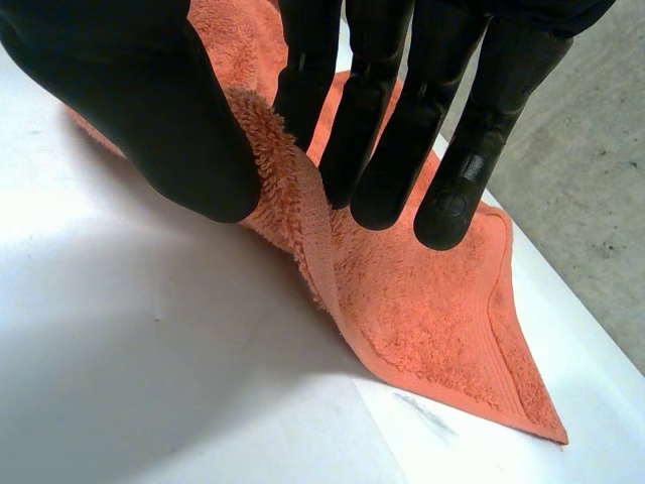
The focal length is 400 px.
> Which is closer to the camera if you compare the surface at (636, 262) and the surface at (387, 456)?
The surface at (387, 456)
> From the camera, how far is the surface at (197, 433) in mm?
125 millimeters
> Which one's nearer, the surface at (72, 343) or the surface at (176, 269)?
The surface at (72, 343)
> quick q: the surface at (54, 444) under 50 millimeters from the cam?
No
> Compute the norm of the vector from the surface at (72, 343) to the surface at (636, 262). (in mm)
662 millimeters
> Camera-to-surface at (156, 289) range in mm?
148 millimeters
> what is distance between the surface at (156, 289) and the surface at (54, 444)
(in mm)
59 millimeters
